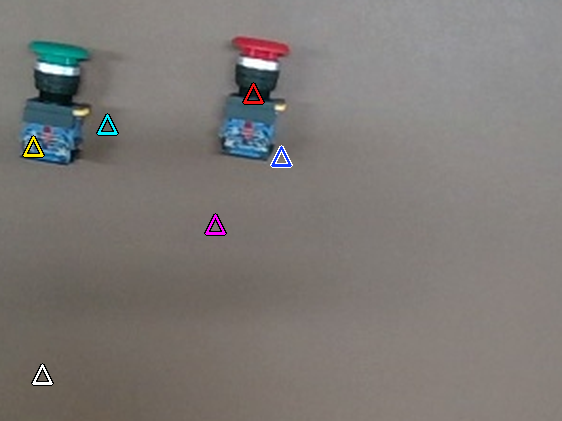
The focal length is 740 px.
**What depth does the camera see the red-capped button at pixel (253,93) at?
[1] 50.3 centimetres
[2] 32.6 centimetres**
[1]

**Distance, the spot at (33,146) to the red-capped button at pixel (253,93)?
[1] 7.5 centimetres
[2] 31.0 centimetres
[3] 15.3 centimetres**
[3]

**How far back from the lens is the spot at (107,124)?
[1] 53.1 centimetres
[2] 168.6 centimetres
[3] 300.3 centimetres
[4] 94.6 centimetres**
[1]

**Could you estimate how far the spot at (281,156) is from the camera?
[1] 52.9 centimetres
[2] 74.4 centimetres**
[1]

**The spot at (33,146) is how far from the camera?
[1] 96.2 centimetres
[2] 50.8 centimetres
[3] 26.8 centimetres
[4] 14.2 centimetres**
[2]

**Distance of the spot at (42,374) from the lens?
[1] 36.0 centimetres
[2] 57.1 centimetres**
[2]

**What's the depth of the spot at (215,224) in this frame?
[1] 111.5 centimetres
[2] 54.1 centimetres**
[2]

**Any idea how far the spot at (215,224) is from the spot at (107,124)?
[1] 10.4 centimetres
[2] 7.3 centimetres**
[1]

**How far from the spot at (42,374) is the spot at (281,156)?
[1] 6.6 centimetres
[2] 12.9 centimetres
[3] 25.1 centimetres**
[3]

